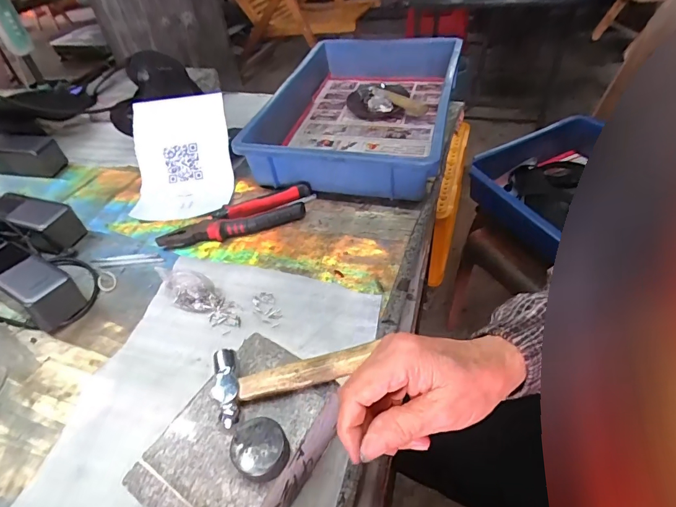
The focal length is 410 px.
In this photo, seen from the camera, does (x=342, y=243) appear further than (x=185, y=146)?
No

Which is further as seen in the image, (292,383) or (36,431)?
(36,431)

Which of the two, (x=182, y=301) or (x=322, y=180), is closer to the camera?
(x=182, y=301)

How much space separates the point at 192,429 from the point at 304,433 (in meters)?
0.09

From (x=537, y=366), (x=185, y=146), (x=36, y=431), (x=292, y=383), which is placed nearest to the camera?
(x=537, y=366)

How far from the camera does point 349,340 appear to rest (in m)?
0.42

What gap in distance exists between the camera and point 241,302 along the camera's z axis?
0.48 meters

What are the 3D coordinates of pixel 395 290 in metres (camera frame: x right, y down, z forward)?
(0.065, 0.042, 0.458)

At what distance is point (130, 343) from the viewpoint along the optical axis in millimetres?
447

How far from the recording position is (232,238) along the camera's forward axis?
558 mm

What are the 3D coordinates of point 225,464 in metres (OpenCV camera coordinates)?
(-0.082, 0.153, 0.295)

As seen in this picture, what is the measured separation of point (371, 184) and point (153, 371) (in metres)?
0.35

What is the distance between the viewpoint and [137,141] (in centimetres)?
65.4

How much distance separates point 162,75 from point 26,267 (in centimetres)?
40.9

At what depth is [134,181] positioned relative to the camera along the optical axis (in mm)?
673

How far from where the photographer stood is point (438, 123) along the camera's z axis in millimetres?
604

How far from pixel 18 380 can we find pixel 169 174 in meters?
0.36

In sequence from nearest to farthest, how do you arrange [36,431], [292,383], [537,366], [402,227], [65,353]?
[537,366] → [292,383] → [36,431] → [65,353] → [402,227]

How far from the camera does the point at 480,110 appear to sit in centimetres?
186.8

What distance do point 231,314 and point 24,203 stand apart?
1.182 feet

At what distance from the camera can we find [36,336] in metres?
0.47

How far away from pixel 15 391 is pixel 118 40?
1.73m

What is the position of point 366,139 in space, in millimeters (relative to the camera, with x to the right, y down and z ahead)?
(50, -198, 706)
